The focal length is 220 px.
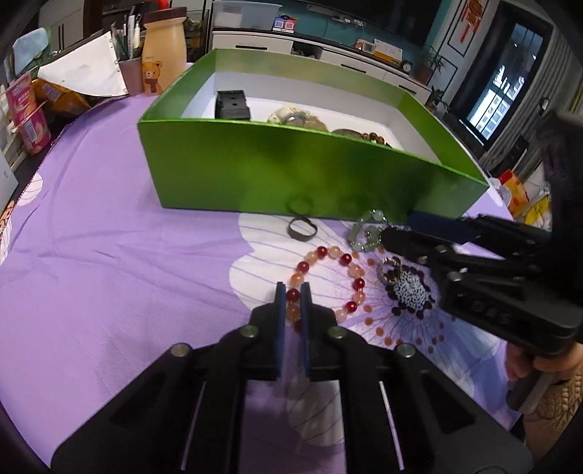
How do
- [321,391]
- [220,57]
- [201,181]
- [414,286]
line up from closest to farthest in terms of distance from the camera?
[321,391] → [201,181] → [414,286] → [220,57]

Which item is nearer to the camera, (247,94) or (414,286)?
(414,286)

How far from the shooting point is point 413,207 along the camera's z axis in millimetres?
167

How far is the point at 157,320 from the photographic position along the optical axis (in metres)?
0.10

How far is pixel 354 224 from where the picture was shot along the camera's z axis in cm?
17.7

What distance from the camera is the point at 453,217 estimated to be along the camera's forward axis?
184mm

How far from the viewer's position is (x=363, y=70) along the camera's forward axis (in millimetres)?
1460

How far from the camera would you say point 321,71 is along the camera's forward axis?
9.37 inches

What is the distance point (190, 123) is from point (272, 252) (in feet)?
0.31

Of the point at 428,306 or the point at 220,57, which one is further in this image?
the point at 220,57

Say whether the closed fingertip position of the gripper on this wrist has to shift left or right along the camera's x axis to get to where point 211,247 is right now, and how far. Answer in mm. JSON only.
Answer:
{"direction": "left", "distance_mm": 52}

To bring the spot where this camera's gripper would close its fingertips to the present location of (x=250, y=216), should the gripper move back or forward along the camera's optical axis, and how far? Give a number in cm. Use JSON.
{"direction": "forward", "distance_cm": 2.9}

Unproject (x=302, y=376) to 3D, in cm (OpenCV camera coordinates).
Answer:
(0.6, 8.2, 10.7)

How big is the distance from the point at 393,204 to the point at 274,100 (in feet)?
0.72

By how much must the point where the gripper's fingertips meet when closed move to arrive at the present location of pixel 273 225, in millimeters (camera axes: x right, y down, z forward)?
(-13, -39, 29)

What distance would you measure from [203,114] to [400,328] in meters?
0.29

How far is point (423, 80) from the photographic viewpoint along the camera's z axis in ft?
5.39

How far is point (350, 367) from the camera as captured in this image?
6.1cm

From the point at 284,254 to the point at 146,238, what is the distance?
0.10 meters

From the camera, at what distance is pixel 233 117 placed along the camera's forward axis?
5.47 inches

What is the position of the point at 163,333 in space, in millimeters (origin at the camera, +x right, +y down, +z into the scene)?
(-73, 58, 102)

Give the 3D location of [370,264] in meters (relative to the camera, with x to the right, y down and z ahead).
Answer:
(0.060, 0.025, 0.160)

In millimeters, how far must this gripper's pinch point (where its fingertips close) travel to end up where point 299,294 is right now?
7

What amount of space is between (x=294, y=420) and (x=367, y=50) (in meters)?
2.36

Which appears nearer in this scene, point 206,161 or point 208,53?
point 206,161

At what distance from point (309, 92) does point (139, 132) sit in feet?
0.81

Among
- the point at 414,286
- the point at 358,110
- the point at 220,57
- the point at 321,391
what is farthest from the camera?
the point at 358,110
